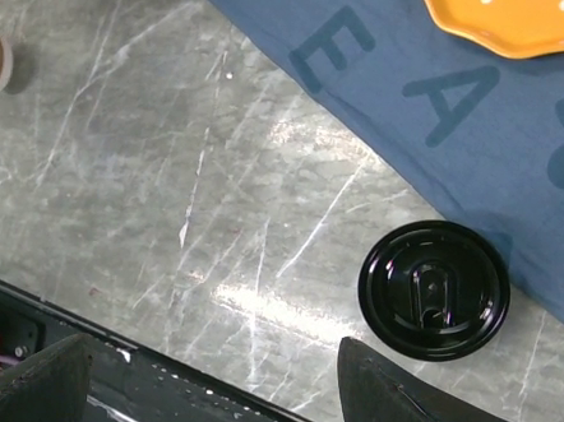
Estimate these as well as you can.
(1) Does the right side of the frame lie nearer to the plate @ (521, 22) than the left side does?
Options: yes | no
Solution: yes
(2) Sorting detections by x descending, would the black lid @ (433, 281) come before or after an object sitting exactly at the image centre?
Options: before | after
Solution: before
